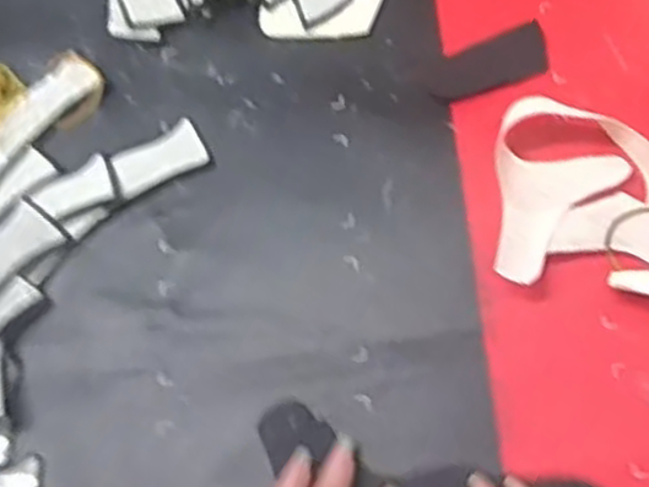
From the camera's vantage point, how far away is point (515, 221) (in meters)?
0.419

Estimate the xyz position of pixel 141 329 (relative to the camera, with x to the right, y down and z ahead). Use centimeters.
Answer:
(-8.8, 4.2, 44.9)

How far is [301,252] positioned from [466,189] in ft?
0.301

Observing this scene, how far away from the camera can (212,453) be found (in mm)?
422

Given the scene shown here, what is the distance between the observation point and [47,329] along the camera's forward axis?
0.455 meters

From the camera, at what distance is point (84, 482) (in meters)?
0.426

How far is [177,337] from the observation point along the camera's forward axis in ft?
1.466

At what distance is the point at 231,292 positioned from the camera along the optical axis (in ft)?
1.477

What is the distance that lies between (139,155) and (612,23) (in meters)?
0.272

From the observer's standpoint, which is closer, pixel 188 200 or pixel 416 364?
pixel 416 364

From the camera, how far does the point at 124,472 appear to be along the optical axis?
16.72 inches

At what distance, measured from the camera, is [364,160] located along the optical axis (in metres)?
0.464

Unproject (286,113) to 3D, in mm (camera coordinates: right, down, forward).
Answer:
(-19, -72, 484)

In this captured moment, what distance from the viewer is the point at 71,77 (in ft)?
1.662

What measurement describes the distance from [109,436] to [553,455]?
21.0 cm

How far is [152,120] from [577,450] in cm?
28.5

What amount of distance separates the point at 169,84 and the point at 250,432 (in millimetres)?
204

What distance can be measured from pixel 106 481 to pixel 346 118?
218 millimetres

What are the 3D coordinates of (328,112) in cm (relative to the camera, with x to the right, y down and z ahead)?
(0.4, -7.2, 47.7)

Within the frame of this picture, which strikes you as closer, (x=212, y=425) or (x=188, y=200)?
(x=212, y=425)
